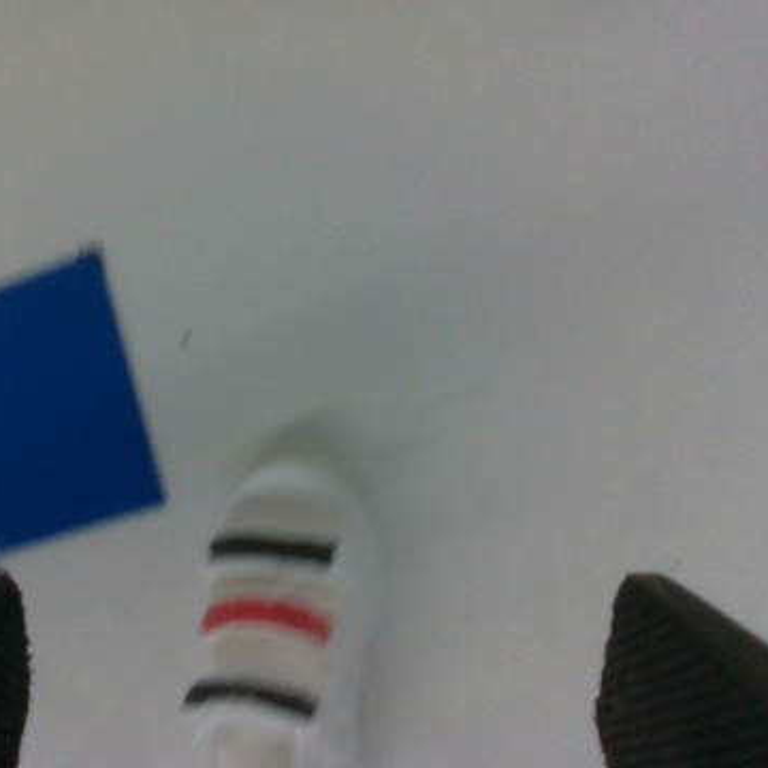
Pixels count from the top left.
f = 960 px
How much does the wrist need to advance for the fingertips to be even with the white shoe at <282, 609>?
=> About 136 millimetres, forward only.
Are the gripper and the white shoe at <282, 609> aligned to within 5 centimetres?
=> No
